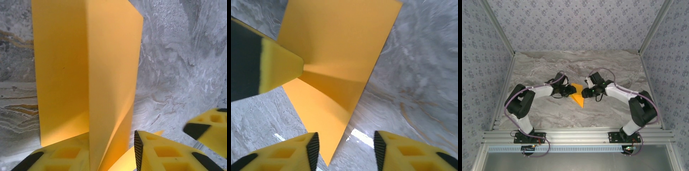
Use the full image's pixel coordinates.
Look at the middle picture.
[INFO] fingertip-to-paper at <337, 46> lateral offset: left: 8 mm
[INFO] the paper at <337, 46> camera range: 140 mm
